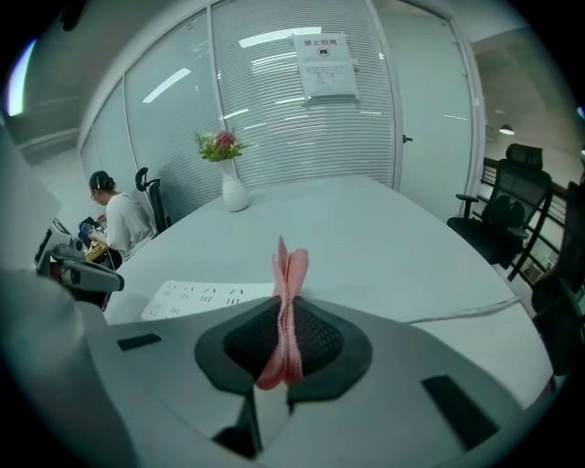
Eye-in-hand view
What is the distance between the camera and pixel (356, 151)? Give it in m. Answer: About 0.761 m.
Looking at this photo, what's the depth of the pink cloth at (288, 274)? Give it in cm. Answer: About 10.5 cm.
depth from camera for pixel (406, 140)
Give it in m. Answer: About 0.708 m.
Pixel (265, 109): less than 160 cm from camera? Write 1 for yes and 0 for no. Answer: 1
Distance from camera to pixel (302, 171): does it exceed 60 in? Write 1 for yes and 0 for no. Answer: 0
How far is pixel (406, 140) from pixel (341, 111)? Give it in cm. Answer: About 53.0 cm.
